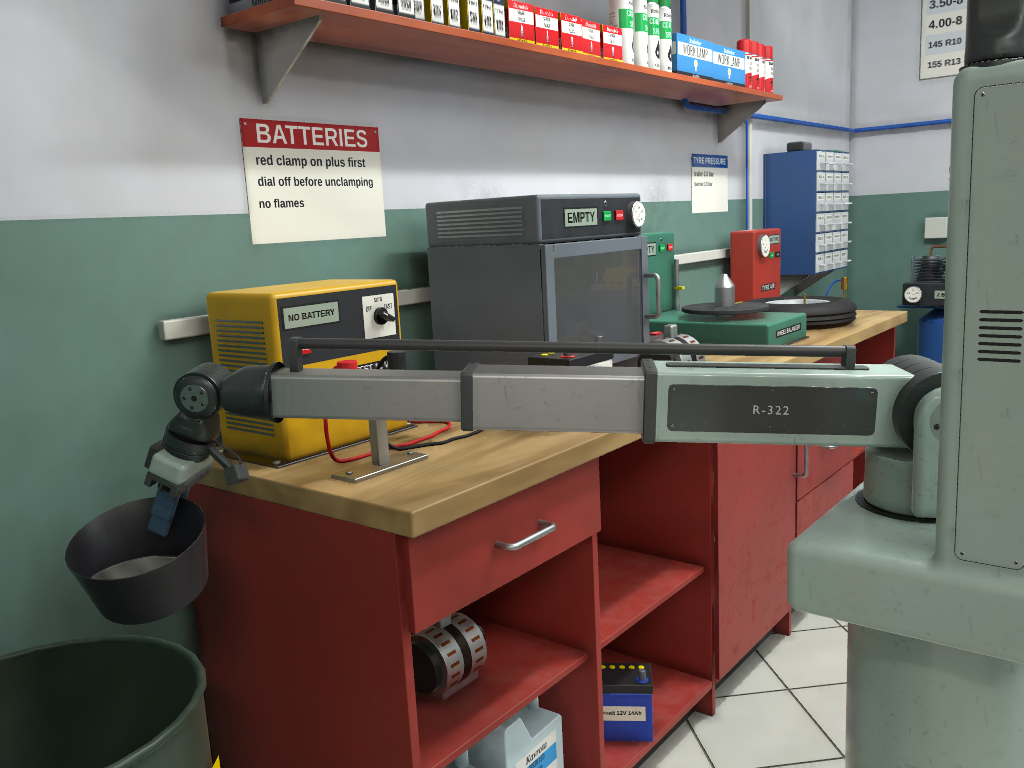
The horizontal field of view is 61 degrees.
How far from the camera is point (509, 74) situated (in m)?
2.301

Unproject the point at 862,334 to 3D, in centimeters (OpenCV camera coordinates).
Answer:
(113.2, -16.0, 282.4)

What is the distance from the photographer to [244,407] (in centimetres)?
116.7

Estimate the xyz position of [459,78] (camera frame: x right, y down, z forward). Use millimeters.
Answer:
(-129, -752, 2152)

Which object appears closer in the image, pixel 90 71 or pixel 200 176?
pixel 90 71

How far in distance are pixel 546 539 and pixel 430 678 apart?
33.3 cm

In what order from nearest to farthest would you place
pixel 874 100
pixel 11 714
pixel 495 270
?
pixel 11 714
pixel 495 270
pixel 874 100

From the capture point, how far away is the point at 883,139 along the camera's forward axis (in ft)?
14.246

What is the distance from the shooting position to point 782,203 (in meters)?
3.598

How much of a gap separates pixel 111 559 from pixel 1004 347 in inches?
45.58

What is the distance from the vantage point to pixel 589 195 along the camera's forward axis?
1.927m

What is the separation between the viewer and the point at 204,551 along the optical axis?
1.196m

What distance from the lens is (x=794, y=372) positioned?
1091 millimetres

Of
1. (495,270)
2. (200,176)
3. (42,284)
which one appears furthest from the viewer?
(495,270)

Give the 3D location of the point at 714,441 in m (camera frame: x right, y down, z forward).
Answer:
(0.256, 0.073, 1.107)

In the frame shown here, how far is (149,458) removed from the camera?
122.5 centimetres

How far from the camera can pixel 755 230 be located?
3271mm

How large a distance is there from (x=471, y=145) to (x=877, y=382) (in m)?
1.393

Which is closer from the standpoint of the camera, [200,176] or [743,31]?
[200,176]

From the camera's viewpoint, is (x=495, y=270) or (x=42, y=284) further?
(x=495, y=270)

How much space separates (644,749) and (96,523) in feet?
4.215

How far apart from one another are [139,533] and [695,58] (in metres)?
2.179

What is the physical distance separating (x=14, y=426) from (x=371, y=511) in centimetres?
60.9
